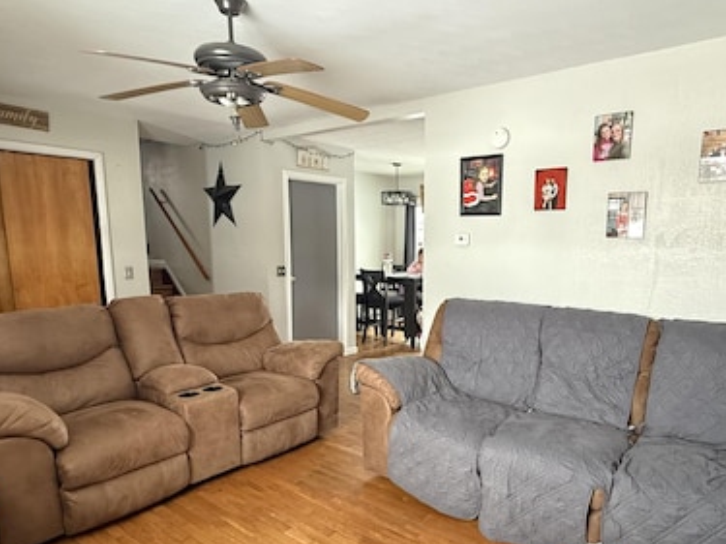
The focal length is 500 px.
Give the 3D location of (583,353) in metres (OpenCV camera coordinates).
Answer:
(1.17, 0.44, 2.46)

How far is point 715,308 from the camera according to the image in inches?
92.6

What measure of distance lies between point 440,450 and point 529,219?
5.22 feet

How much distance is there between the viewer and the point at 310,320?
213 inches

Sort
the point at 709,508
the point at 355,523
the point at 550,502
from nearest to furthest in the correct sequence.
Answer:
the point at 709,508 < the point at 550,502 < the point at 355,523

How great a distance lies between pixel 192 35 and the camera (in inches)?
105

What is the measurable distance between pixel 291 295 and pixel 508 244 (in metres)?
2.65

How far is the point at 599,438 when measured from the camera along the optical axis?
80.7 inches

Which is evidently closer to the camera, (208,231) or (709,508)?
(709,508)

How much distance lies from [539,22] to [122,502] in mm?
2932

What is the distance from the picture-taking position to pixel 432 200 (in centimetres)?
358

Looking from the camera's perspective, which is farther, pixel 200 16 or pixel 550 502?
pixel 200 16

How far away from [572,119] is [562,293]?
40.2 inches

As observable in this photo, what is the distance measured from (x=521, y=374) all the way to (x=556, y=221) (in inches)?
38.5

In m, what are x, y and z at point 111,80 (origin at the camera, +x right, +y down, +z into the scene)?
(-1.58, -1.20, 3.56)

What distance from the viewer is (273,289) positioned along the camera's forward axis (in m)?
5.08

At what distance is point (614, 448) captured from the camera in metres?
1.97

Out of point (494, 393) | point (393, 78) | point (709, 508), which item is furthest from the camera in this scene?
point (393, 78)

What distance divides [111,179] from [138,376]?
2169 millimetres

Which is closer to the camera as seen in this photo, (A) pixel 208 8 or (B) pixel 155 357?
(A) pixel 208 8

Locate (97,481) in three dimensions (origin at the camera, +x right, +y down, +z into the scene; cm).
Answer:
(-117, 95, 228)

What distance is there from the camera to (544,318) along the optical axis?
2.68 m

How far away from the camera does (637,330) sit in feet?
7.75
